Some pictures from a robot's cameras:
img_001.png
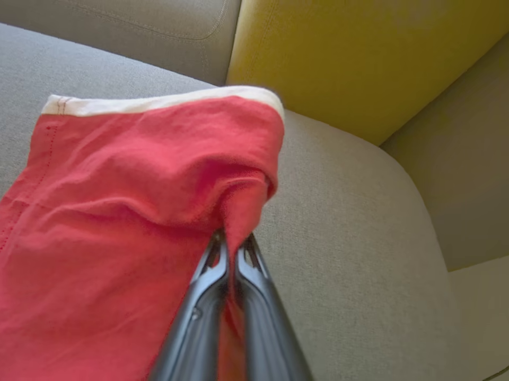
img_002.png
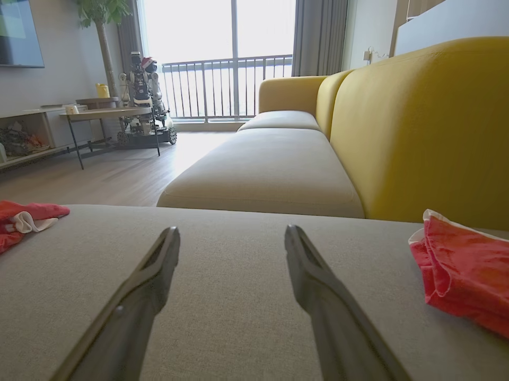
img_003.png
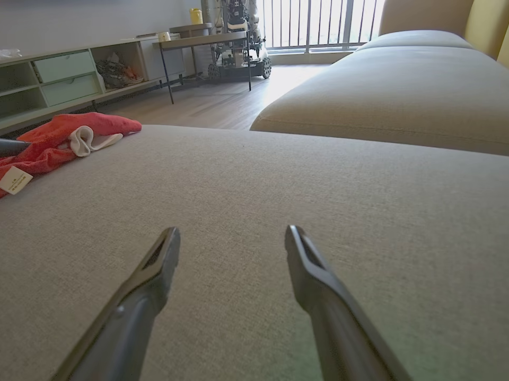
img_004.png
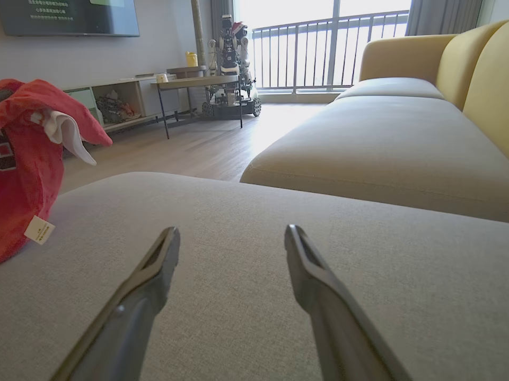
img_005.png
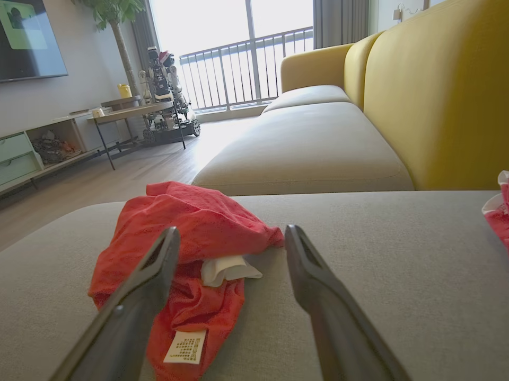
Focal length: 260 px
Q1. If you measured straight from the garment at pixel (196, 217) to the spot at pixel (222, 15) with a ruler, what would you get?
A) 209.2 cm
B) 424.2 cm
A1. B

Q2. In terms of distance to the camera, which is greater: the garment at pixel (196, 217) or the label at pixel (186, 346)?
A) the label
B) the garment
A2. B

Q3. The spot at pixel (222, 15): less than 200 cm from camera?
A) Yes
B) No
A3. B

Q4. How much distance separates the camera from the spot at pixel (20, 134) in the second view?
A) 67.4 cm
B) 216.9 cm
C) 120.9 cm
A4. B

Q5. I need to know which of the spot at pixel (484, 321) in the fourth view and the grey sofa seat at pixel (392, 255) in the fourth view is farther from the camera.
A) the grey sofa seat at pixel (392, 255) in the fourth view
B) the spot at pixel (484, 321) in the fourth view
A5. A

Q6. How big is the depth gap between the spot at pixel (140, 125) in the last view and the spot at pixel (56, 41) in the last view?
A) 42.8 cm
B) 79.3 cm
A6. B

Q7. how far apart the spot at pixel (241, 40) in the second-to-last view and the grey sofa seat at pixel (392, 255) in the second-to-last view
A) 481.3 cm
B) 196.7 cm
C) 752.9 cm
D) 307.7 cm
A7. D

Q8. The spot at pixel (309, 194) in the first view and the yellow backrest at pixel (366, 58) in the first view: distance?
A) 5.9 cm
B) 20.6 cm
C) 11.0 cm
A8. B

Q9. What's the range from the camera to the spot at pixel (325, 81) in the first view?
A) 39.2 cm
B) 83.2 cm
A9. A

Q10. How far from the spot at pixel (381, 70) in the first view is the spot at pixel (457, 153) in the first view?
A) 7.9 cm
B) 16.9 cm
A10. B

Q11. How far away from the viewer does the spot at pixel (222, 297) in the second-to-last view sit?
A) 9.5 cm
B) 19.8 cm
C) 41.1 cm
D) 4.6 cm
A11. B

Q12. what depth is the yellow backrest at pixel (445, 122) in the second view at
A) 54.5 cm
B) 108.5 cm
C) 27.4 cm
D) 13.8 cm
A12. A

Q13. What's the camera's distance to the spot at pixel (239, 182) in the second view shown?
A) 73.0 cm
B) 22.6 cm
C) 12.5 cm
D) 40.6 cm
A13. A

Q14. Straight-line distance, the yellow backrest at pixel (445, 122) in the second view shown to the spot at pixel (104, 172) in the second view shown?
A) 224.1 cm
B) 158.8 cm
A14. A

